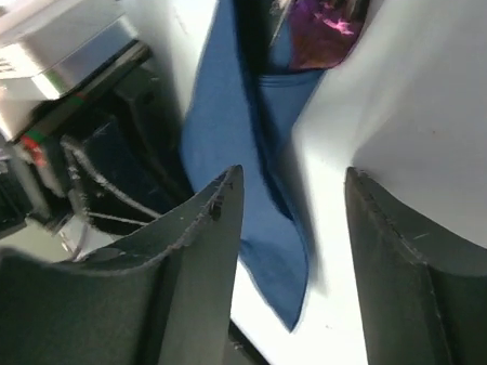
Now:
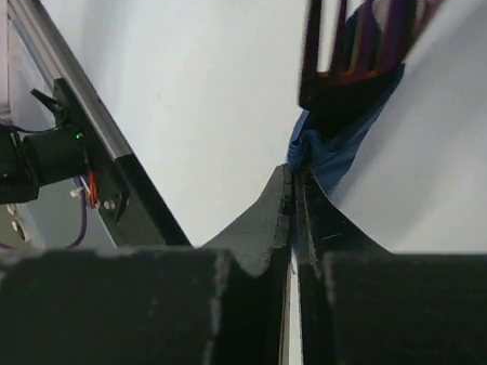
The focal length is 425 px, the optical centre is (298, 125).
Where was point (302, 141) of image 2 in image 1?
moved
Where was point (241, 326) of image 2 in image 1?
on the gripper
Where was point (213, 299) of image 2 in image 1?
on the gripper
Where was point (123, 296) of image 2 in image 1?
on the gripper
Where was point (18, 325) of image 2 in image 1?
on the gripper
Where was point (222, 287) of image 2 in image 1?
on the gripper
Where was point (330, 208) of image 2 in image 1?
on the gripper
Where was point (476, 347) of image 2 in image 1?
on the gripper
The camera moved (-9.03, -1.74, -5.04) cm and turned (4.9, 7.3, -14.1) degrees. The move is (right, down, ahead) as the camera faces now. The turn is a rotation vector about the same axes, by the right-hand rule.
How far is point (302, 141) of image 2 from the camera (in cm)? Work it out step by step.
In image 1: it moved, so can't triangulate
Depth by eye ~ 13.3 cm
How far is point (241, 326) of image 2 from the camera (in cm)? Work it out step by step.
In image 1: it moves with the camera, so can't triangulate
Depth by eye ~ 4.4 cm
